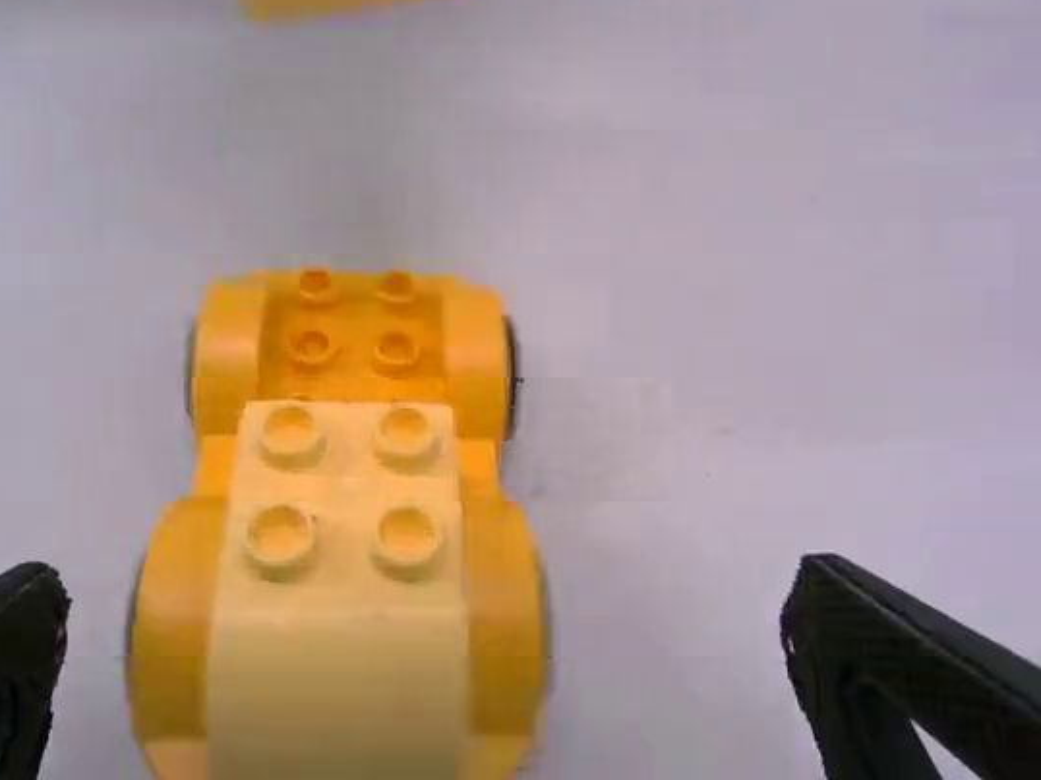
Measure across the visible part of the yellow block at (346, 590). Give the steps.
Actual span ≈ 3.0 cm
Opposite edges: (219, 590), (463, 590)
Apparent span = 463 − 219 = 244 px
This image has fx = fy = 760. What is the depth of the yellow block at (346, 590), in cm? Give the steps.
Depth = focal length × actual span / apparent span = 760 × 3.0 / 244 = 9.3 cm
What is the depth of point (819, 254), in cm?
20.8
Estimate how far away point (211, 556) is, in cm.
10.3
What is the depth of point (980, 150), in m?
0.251
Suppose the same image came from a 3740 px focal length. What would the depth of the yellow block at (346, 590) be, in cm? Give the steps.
Depth = focal length × actual span / apparent span = 3740 × 3.0 / 244 = 46.0 cm
